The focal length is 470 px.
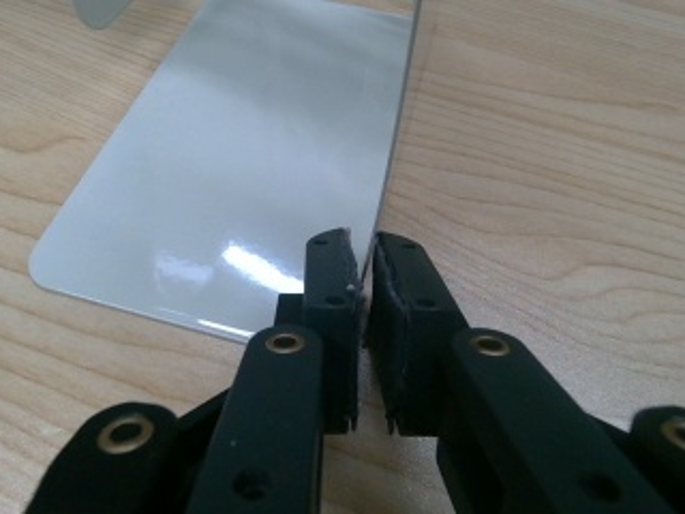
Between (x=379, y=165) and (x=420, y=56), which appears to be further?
(x=420, y=56)

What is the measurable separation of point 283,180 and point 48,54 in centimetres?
10.6

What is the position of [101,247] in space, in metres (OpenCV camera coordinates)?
(-0.064, -0.003, 0.121)

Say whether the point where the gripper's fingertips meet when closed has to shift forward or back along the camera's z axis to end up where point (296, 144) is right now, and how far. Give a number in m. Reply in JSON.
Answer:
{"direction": "forward", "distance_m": 0.028}

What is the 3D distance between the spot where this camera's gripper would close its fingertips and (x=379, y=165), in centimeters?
4.2

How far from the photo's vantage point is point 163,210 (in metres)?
0.127

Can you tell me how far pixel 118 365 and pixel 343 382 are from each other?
60 mm

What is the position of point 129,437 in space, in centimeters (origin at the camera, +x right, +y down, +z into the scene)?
(-2.6, 2.2, 5.6)

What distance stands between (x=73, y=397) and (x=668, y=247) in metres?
0.152

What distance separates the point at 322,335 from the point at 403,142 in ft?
0.280

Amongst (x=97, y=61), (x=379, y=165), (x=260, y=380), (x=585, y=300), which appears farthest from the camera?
(x=97, y=61)

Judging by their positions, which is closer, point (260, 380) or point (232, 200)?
point (260, 380)

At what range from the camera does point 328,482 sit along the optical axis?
0.094 metres

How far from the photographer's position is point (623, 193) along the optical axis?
0.442 feet

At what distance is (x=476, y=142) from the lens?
14.3cm

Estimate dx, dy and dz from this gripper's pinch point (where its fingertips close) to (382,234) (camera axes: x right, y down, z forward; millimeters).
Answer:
(4, -11, -14)

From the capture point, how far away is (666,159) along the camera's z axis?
14.2cm

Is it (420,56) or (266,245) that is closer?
(266,245)

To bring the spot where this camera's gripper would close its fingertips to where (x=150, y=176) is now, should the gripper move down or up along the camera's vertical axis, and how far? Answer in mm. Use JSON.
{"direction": "up", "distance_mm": 30}

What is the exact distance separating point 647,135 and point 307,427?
0.146m

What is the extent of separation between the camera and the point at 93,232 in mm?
123

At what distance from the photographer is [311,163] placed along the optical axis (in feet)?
0.449

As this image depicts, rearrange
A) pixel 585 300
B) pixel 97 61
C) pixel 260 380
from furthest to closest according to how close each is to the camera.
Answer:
pixel 97 61 → pixel 585 300 → pixel 260 380

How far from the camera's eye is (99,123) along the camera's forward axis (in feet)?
0.473

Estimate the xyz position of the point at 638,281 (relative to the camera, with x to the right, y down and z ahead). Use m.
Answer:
(0.075, 0.006, 0.120)

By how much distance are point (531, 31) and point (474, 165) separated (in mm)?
72

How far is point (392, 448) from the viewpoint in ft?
0.322
